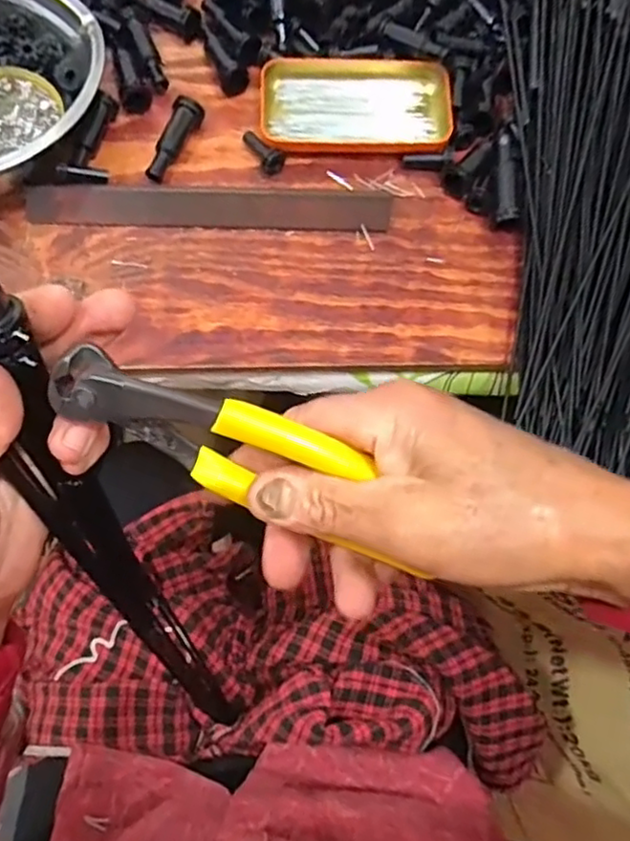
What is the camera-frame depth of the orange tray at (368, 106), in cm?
50.5
